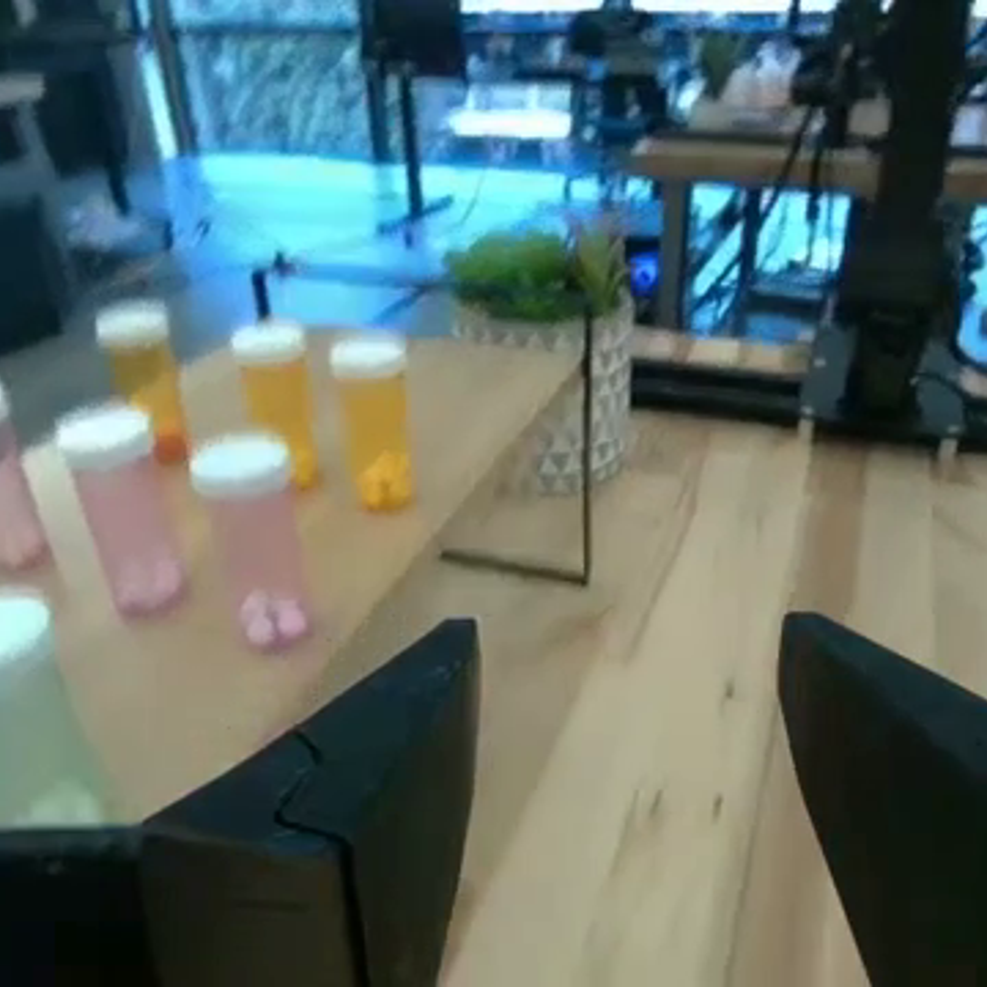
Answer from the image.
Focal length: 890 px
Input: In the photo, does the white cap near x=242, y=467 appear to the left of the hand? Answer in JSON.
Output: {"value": true}
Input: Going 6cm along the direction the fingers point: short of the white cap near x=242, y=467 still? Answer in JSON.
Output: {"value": true}
